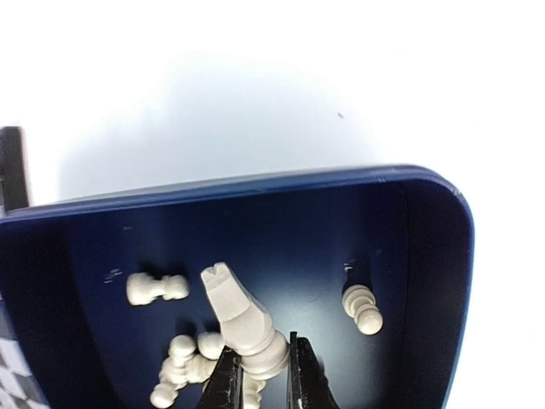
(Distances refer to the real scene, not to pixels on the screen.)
Query: What's the spatial distance between the point at <238, 187> and the point at <438, 14>? No need to be exact. Answer in a sentence.
Result: The straight-line distance between the point at <238, 187> and the point at <438, 14> is 14 centimeters.
Query: What's the spatial distance between the point at <277, 309> and the point at <146, 323>? No need to be exact. Answer in a sentence.
Result: The straight-line distance between the point at <277, 309> and the point at <146, 323> is 7 centimeters.
Query: What's the spatial distance between the point at <335, 105> and the point at <266, 233>? No need to be exact. Answer in a sentence.
Result: The straight-line distance between the point at <335, 105> and the point at <266, 233> is 7 centimeters.
Query: How far back from the lens is the point at <277, 309>? No need to be exact. Answer in a sentence.
Result: In camera coordinates, the point at <277, 309> has a depth of 14 centimeters.
Query: Tell me if the point at <152, 92> is nearer to the camera than 7.7 centimeters. True or false?
Result: false
Query: Camera distance of the point at <335, 105>? No need to be exact. Answer in a sentence.
Result: In this image, the depth of the point at <335, 105> is roughly 13 centimeters.
Query: Of the two, the point at <238, 187> and the point at <266, 233>, which one is farther back? Answer in a sentence.
Result: Of the point at <238, 187> and the point at <266, 233>, the one sitting further away is the point at <266, 233>.
Query: Camera distance of the point at <438, 14>? No need to be exact. Answer in a sentence.
Result: Along the camera's viewing axis, the point at <438, 14> is 11 centimeters out.
